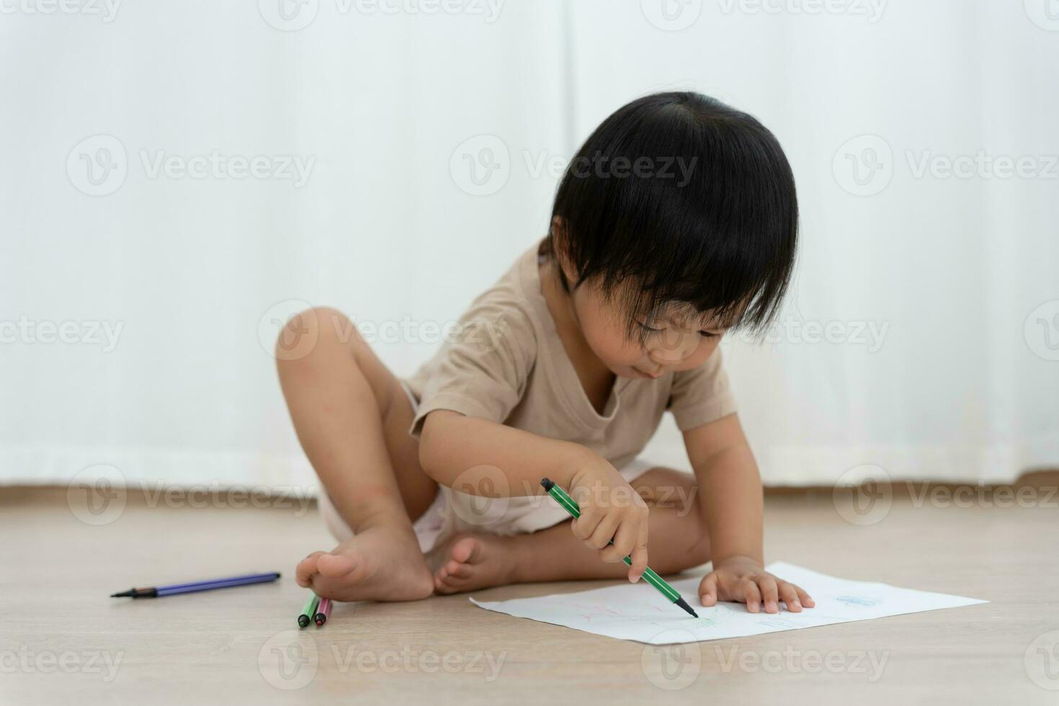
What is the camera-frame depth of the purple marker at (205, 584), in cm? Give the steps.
Opposite edges: (110, 597), (281, 576)
Physical size across the view ≈ 16.1 cm
Size in the image = √((281 - 110)² + (597 - 576)²) = 172 px
Focal length ≈ 950 px
Distance = focal length · physical size / size in the image = 950 · 16.1 / 172 = 88.9 cm
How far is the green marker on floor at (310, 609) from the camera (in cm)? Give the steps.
Opposite edges: (317, 594), (300, 628)
Physical size across the view ≈ 2.9 cm
Size in the image = √((317 - 300)² + (628 - 594)²) = 38 px
Distance = focal length · physical size / size in the image = 950 · 2.9 / 38 = 72.5 cm
